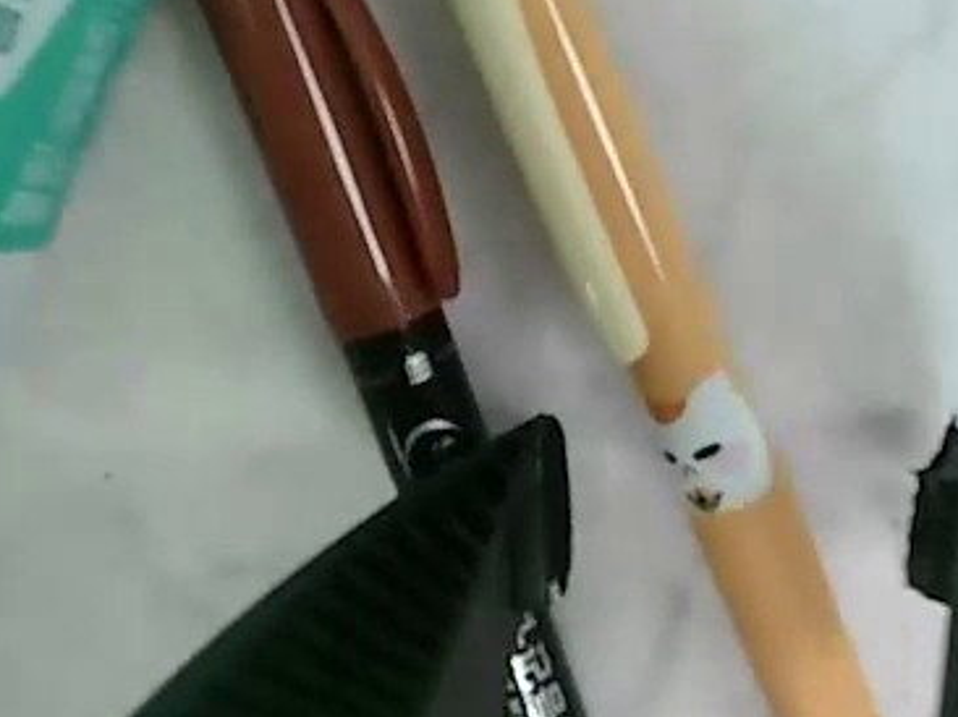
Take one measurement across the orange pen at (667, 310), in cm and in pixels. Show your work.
True size ≈ 1.2 cm
Endpoints: (603, 337), (707, 294)
Apparent size = √((707 - 603)² + (337 - 294)²) = 113 px
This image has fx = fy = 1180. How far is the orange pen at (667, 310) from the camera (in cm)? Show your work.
Distance = focal length × true size / apparent size = 1180 × 1.2 / 113 = 12.5 cm
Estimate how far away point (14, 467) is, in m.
0.134
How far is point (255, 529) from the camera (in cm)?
13.6
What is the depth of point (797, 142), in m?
0.124
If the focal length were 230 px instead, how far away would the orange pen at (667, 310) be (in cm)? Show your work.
Distance = focal length × true size / apparent size = 230 × 1.2 / 113 = 2.4 cm
